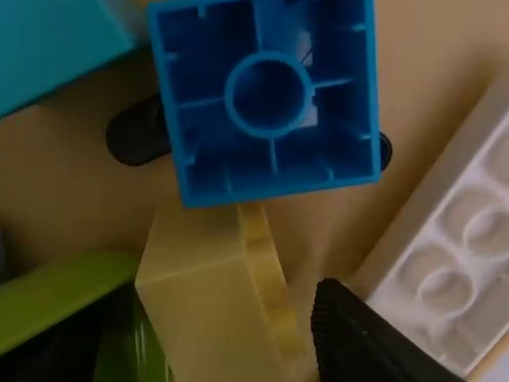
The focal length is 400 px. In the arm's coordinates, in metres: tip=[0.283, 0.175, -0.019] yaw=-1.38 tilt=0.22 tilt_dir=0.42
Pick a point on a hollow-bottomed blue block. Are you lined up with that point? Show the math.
Hollow-bottomed blue block: at (266, 65)
Where the gripper would land: (208, 303)
Offset right in the image ≈ 0.011 m
Offset up in the image ≈ 0.055 m
Image right, in the arm's axes = (cos(yaw), sin(yaw)) = (cos(-1.38), sin(-1.38)) = (0.190, -0.982)
Image up, in the arm's axes = (-sin(yaw), cos(yaw)) = (0.982, 0.190)
Move = offset right * image right + offset up * image up = 0.011 * (0.190, -0.982) + 0.055 * (0.982, 0.190) = (0.056, 0.000) m
Goal = tip + move = (0.283, 0.175) + (0.056, 0.000) = (0.339, 0.175) m
Length of the move = sqrt(0.056^2 + 0.000^2) = 0.056 m
Lined up (within 0.02 m)? 0.056 >= 0.02, so no
